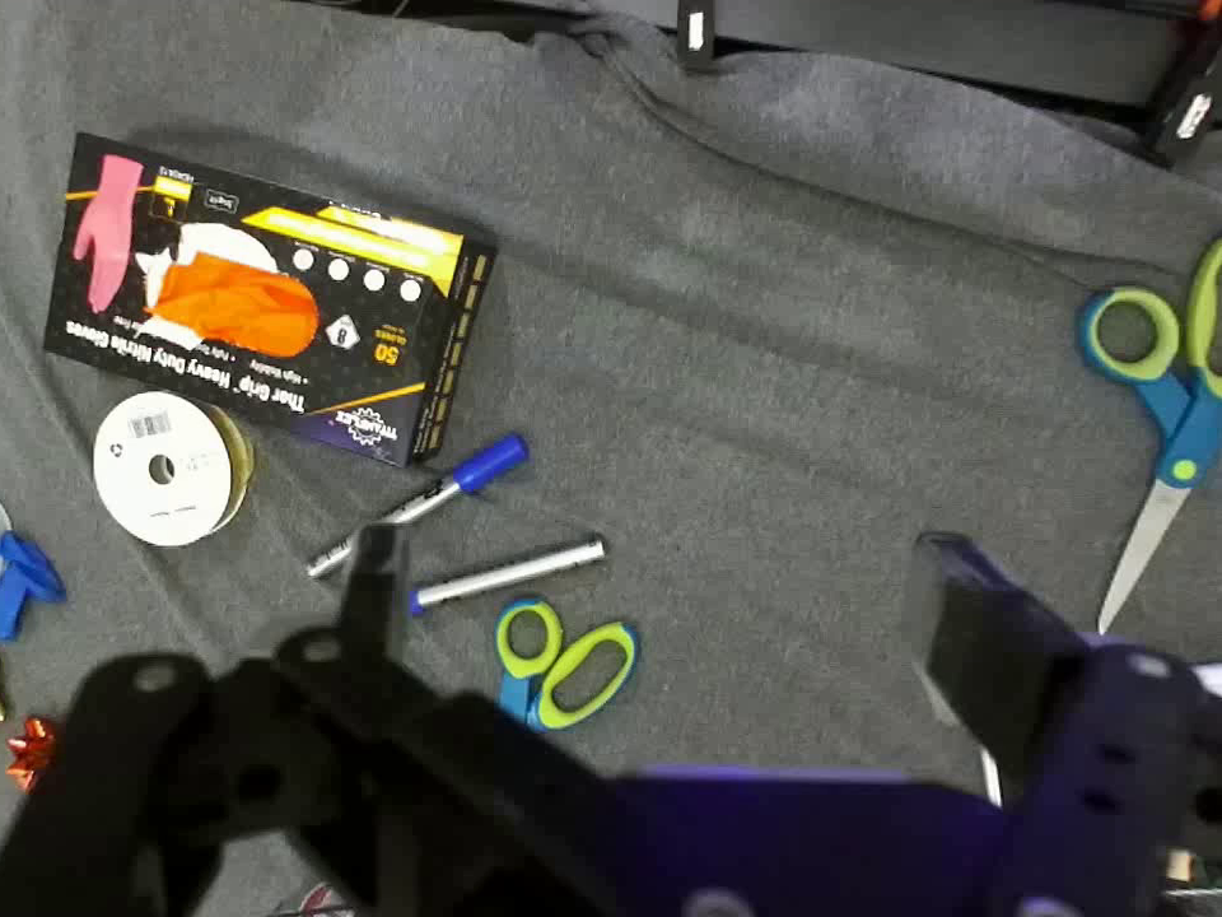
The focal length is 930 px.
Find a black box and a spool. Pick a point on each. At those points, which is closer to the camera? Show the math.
Black box: at (275, 301), depth ~ 52.6 cm
Spool: at (173, 460), depth ~ 60.0 cm
Depths: 52.6 < 60.0
Answer: black box
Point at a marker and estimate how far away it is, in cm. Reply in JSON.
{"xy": [502, 456], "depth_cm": 55.5}
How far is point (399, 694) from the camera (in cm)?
10.4
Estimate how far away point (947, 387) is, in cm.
49.4
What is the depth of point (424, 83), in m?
0.542
